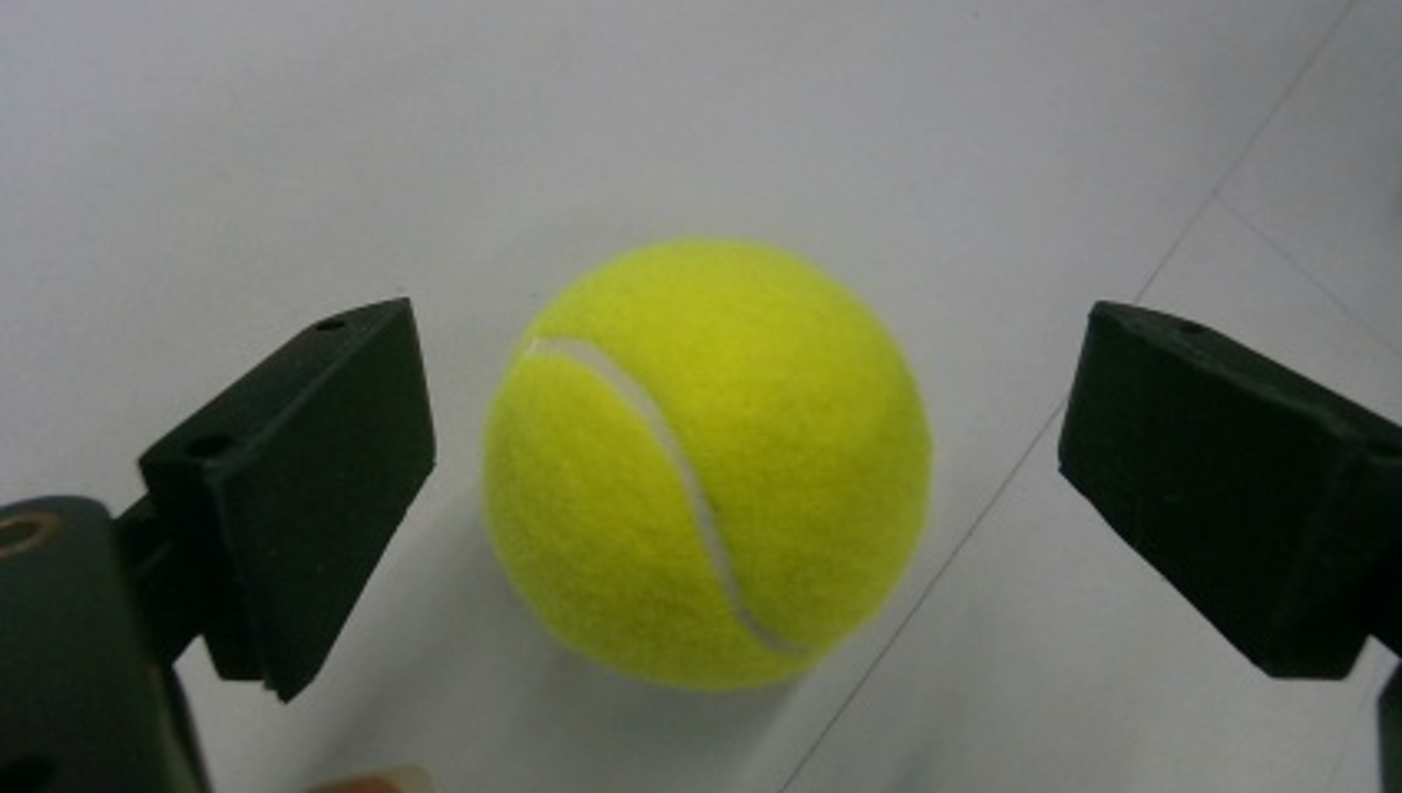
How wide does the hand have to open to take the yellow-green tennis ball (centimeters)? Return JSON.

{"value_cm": 5.8}

